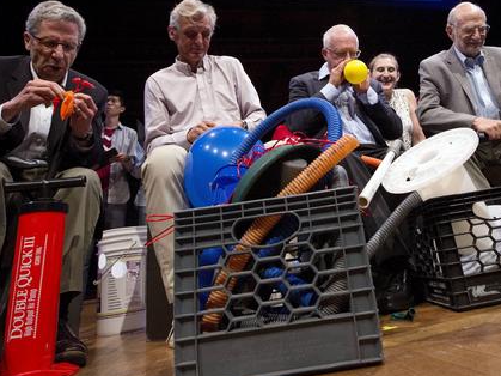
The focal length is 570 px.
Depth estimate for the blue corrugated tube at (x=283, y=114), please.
About 1.08 m.

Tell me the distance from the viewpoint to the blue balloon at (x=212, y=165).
Estimated at 1.28 m.

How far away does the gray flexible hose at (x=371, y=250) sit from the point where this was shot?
It's about 1.23 m away.

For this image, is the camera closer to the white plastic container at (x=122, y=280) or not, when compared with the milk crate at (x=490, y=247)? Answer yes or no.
No.

